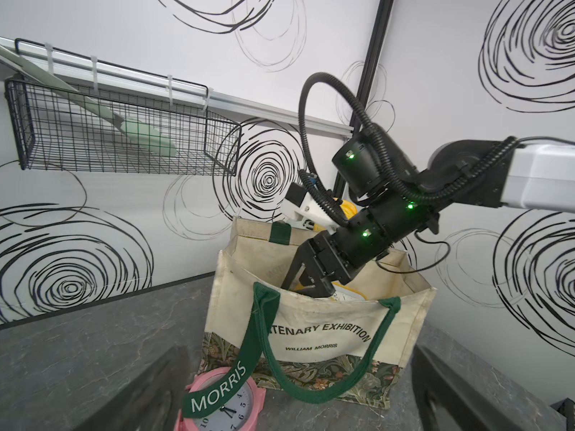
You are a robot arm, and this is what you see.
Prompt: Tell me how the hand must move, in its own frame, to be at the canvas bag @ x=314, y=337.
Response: Right by 2.2 cm / down by 20.8 cm / forward by 17.2 cm.

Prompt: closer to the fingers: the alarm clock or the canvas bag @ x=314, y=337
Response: The canvas bag.

